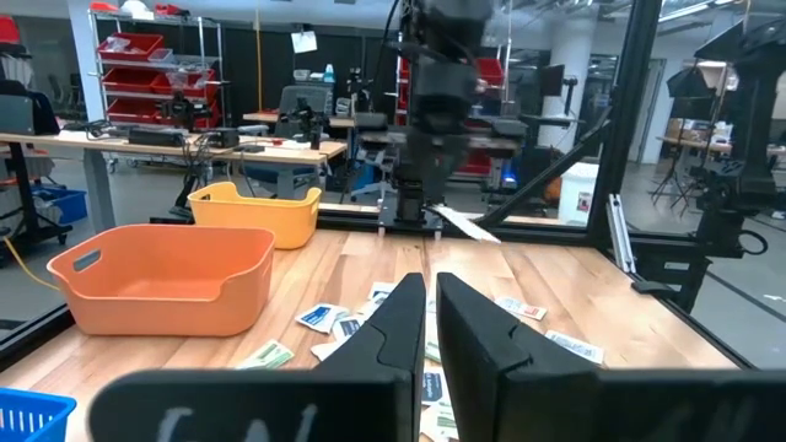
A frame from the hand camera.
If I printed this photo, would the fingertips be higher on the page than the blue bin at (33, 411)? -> Yes.
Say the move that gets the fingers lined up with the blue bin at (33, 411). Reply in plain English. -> For a straight-on approach to the blue bin at (33, 411), shift the end effector 24.4 cm to the left and 14.5 cm down.
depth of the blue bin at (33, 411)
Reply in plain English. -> The estimated depth of the blue bin at (33, 411) from the camera is 25.4 cm.
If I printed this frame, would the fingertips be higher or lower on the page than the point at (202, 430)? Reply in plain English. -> The fingertips are higher in the frame.
